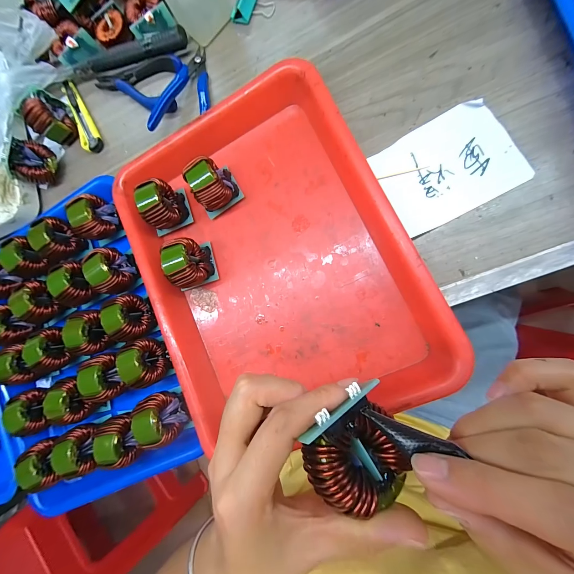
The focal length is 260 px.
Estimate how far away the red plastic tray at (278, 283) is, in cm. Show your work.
Edge pixels: (225, 99), (401, 412)
Actual size parallel to the image plane ~ 36.0 cm
Size in pixels = sqrt((401 - 225)**2 + (412 - 99)**2) = 359 px
Distance from the camera = focal length * actual size / size in pixels = 260 * 36.0 / 359 = 26.1 cm
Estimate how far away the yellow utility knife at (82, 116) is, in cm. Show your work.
Edge pixels: (70, 80), (95, 153)
Actual size parallel to the image plane ~ 10.2 cm
Size in pixels = sqrt((95 - 70)**2 + (153 - 80)**2) = 77 px
Distance from the camera = focal length * actual size / size in pixels = 260 * 10.2 / 77 = 34.4 cm
